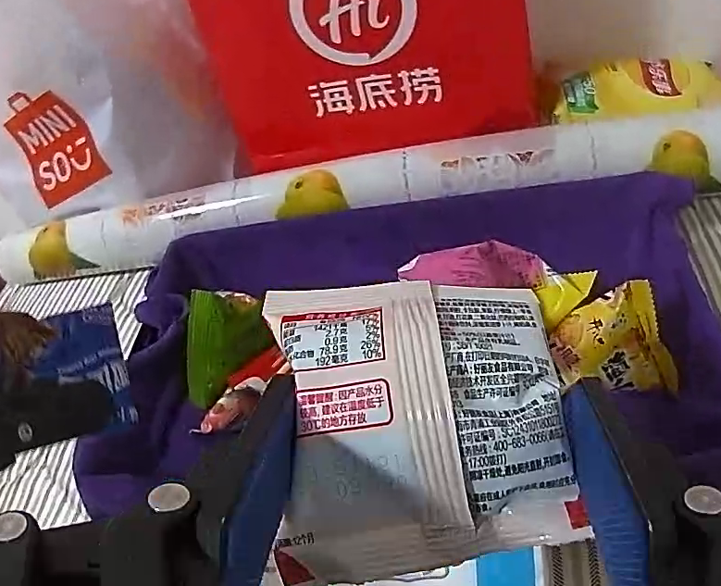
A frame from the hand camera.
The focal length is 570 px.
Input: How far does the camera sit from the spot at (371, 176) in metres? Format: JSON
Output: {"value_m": 0.367}
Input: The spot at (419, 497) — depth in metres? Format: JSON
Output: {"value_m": 0.103}
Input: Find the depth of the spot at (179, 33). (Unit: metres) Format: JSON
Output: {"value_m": 0.423}
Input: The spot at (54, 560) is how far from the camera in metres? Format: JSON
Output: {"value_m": 0.070}
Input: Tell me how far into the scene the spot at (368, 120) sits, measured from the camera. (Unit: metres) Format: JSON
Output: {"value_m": 0.398}
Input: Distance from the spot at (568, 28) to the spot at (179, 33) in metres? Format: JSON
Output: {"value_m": 0.332}
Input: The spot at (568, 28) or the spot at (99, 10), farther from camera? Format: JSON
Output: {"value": "spot at (568, 28)"}
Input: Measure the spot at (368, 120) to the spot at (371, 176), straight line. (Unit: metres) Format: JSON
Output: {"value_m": 0.057}
